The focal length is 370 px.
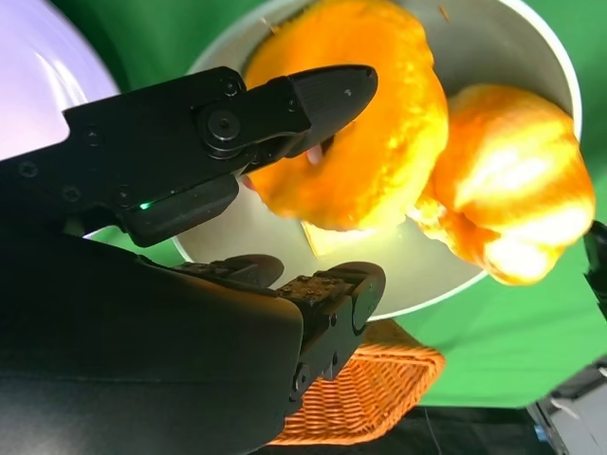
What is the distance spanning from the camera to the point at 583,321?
0.44 metres

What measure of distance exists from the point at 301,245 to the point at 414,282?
0.271 ft

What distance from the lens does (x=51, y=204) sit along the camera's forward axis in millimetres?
64

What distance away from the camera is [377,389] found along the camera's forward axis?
39.7cm

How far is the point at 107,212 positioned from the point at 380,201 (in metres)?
0.10

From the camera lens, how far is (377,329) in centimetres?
32.8

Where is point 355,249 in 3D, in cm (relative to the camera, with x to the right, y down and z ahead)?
(3.4, 1.7, 26.6)

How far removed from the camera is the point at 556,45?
13.4cm

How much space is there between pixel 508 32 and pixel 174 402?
0.581 ft

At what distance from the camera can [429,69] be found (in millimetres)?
148

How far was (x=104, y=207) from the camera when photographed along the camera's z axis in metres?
0.07

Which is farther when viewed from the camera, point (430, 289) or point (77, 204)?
point (430, 289)

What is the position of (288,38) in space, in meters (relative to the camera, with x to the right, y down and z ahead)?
(-0.008, -0.082, 0.160)

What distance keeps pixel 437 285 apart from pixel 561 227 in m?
0.09

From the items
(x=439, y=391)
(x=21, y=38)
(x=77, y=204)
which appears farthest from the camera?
(x=439, y=391)

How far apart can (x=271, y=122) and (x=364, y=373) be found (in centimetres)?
38.9

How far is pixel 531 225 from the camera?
6.47 inches

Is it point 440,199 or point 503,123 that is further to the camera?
point 440,199

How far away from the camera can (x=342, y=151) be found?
152 mm

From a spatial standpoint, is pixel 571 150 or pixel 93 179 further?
pixel 571 150

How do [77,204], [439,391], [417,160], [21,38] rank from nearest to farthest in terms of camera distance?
1. [77,204]
2. [417,160]
3. [21,38]
4. [439,391]

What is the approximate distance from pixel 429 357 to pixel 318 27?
0.27 meters

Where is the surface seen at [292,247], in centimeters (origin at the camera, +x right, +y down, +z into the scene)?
(-1.1, 1.5, 26.1)
